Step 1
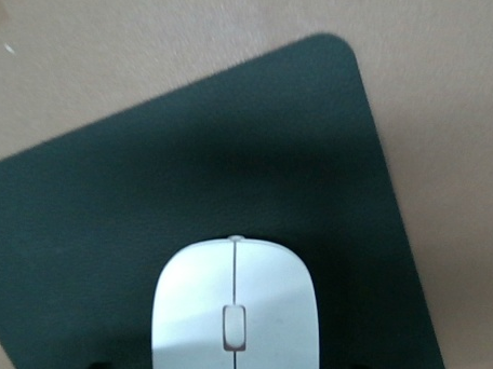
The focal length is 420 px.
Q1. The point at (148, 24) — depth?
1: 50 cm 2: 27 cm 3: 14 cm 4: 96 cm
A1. 3

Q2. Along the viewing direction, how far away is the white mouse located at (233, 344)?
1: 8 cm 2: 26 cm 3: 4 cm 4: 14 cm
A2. 4

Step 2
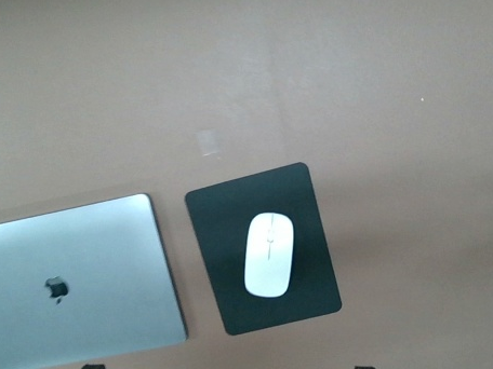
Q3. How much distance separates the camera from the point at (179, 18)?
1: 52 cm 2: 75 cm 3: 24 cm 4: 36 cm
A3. 1

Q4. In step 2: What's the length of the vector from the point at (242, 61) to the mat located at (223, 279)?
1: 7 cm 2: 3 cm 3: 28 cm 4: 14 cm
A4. 3

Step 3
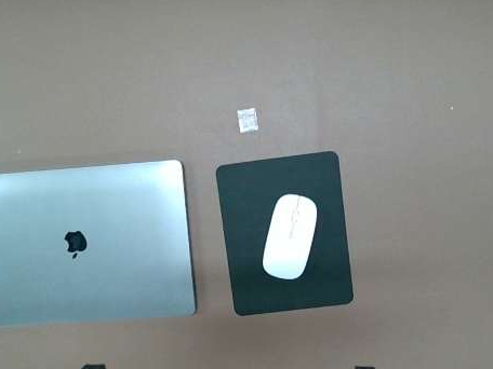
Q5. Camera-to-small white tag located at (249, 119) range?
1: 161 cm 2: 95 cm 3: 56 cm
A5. 3

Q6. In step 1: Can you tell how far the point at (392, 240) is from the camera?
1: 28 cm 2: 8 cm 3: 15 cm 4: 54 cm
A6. 3

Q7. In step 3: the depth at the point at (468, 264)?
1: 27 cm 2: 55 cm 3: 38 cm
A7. 2

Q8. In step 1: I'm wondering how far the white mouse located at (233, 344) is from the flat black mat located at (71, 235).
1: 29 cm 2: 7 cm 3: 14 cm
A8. 2

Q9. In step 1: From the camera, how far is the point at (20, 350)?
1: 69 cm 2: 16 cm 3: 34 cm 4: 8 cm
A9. 2

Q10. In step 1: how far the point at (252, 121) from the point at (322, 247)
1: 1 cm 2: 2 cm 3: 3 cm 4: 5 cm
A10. 4

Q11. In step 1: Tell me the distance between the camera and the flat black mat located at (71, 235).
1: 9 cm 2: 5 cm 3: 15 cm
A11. 3

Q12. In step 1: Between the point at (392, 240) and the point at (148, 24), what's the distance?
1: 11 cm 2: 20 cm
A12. 1

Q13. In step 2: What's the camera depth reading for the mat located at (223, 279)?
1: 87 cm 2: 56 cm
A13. 2

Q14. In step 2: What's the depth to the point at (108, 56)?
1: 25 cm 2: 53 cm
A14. 2

